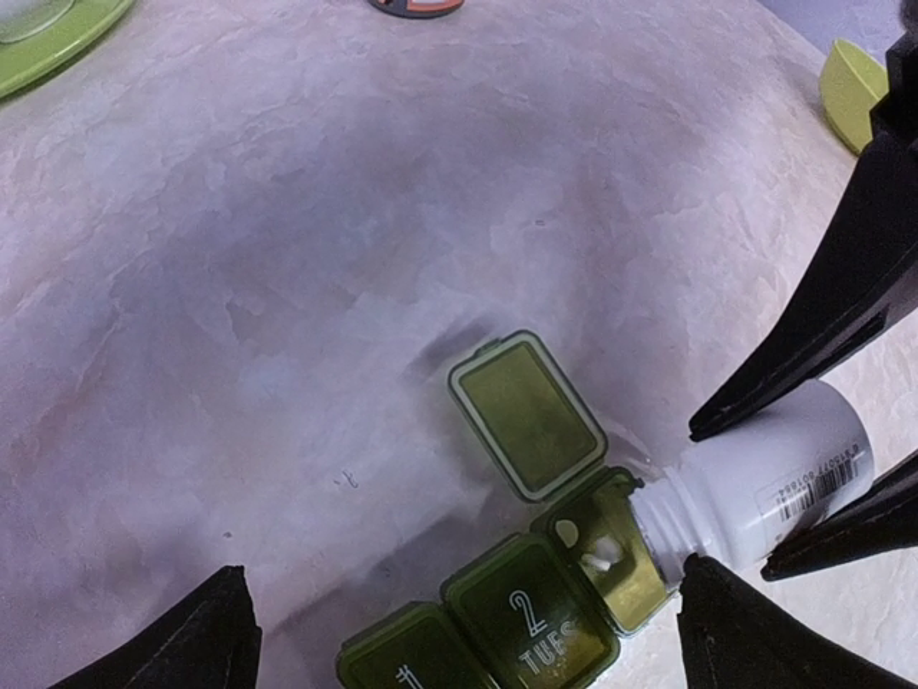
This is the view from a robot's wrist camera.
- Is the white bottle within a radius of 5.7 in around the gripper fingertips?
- Yes.
